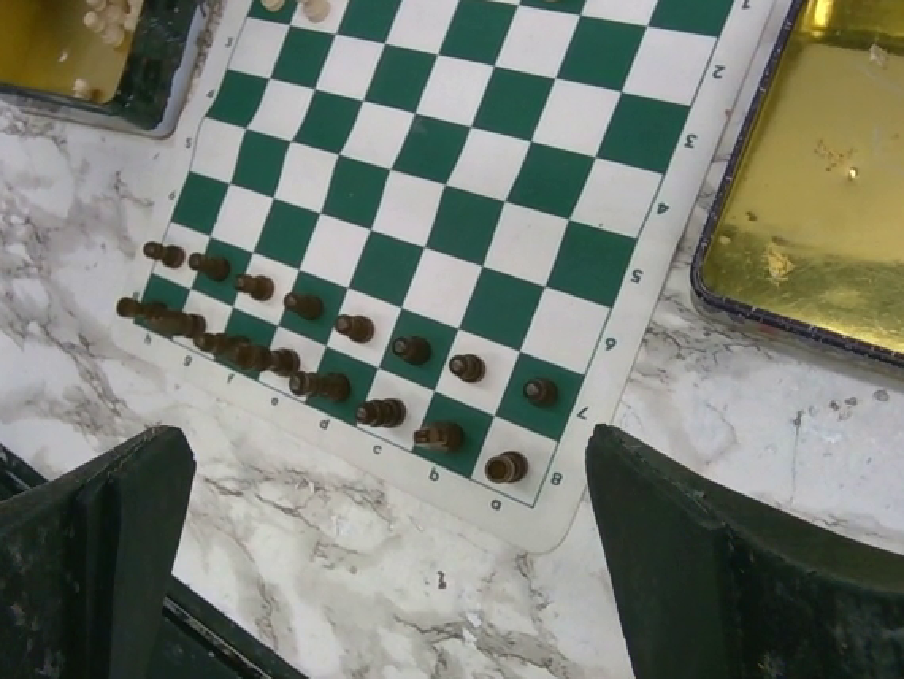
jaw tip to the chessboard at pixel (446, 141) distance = 28.7 centimeters.
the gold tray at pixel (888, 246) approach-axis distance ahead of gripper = 15.3 centimeters.
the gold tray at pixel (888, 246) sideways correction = 22.2 centimeters to the right.
